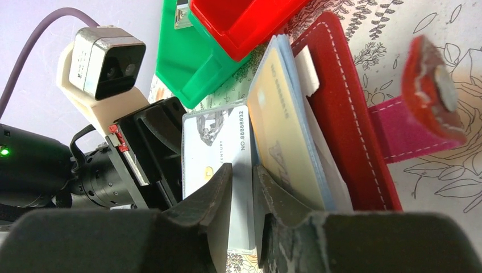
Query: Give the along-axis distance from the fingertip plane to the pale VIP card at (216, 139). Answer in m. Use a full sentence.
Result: Projected onto the approach axis, the distance from the fingertips to the pale VIP card at (216, 139) comes to 0.021 m.
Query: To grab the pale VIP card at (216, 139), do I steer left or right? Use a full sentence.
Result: Horizontally, the pale VIP card at (216, 139) is offset from the gripper to the left.
